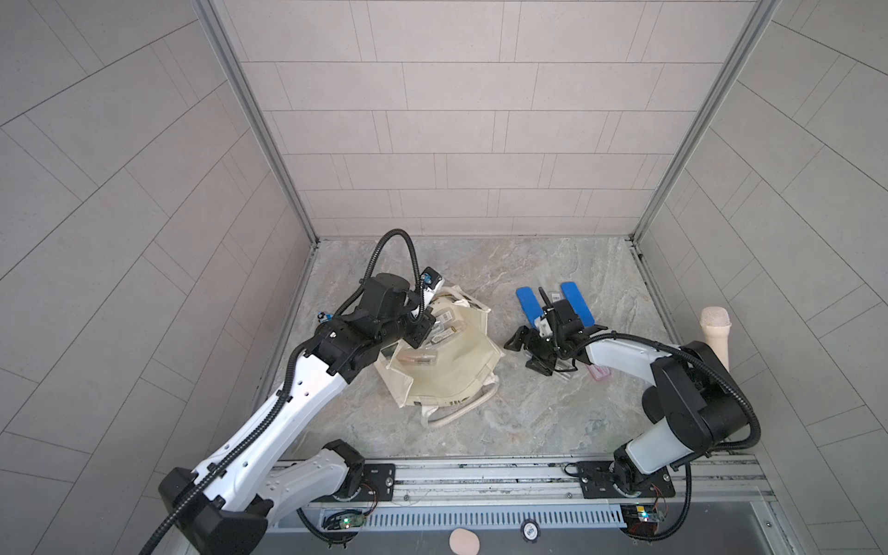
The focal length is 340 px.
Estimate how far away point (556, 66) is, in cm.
82.9
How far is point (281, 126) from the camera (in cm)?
93.3
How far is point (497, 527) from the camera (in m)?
0.69
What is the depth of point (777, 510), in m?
0.70
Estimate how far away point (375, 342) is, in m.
0.50
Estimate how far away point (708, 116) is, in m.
0.89
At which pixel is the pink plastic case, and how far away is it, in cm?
(597, 372), 88.1 cm
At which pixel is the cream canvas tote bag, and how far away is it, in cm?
(452, 374), 83.2 cm
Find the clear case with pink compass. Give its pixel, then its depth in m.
(407, 357), 0.882 m
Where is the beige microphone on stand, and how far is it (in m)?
(715, 322), 0.640 m
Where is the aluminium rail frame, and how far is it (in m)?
(538, 495), 0.725 m
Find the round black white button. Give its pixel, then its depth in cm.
(528, 528), 68.2 cm
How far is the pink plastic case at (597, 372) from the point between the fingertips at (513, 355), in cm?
21.9
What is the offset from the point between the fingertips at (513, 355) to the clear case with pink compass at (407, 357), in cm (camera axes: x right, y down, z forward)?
-27.6, 0.1, -1.9
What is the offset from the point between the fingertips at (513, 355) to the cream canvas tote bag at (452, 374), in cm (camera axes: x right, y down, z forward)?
-15.8, 2.9, -6.9
